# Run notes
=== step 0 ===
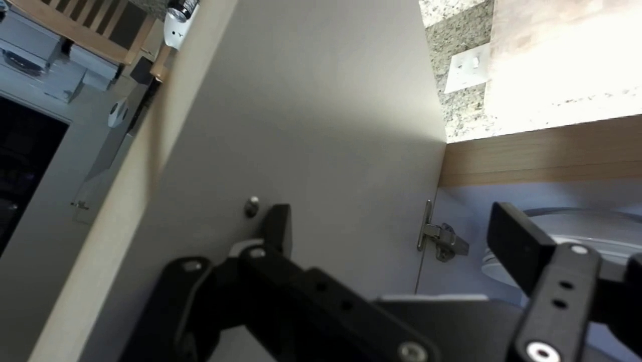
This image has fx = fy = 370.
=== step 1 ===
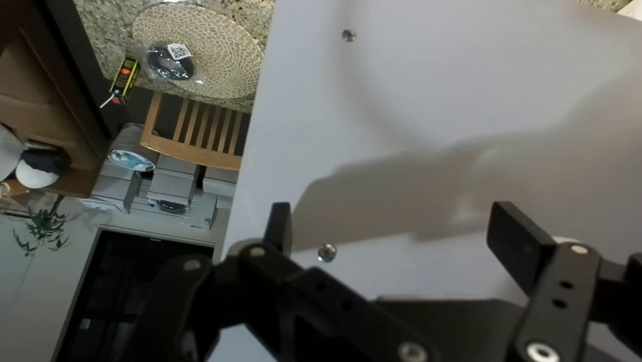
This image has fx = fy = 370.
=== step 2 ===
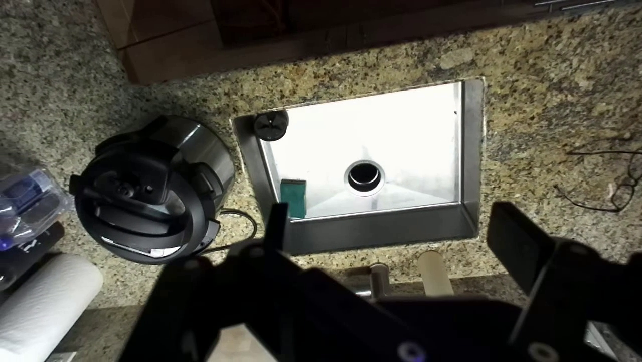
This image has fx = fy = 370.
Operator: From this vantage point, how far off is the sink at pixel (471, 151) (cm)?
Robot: 88.8
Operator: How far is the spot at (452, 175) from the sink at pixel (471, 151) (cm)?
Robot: 13.9
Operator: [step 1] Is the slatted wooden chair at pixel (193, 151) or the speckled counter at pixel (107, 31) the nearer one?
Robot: speckled counter
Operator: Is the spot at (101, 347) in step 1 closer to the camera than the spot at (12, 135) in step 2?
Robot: nope
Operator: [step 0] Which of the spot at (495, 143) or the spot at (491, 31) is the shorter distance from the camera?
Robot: spot at (495, 143)
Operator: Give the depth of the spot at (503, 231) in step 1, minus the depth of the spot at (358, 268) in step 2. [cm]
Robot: -85.2
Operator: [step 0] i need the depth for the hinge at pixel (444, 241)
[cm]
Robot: 44.1
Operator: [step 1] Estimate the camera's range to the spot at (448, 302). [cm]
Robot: 9.6
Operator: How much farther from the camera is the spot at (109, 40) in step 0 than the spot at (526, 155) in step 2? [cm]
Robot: 66.2
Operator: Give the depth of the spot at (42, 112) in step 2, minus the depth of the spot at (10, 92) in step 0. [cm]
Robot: -290.6
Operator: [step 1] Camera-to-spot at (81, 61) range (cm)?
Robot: 256.2
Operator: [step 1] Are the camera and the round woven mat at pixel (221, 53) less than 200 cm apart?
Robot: yep
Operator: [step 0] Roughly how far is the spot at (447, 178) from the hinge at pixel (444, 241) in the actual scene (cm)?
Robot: 8.0
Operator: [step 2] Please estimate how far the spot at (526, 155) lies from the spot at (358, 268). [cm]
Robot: 49.5
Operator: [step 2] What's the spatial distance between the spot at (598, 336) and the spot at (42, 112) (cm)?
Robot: 132.8
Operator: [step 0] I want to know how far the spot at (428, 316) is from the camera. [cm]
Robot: 9.1
